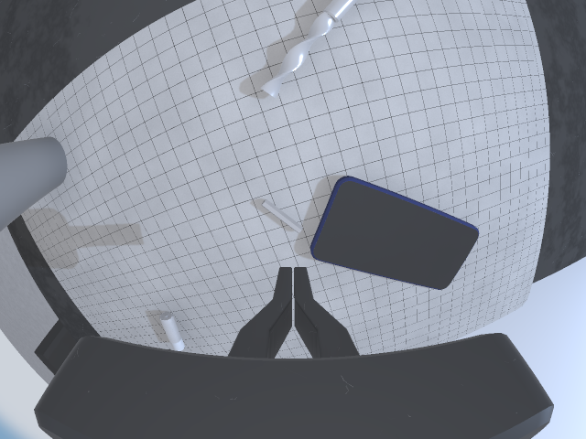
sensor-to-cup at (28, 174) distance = 12.6 cm
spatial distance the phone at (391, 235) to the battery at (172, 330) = 22.6 cm
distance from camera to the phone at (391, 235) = 19.7 cm
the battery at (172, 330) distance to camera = 23.5 cm
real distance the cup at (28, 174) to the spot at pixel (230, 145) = 16.2 cm
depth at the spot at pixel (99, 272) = 22.2 cm
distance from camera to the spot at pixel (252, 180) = 18.6 cm
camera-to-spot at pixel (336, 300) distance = 23.3 cm
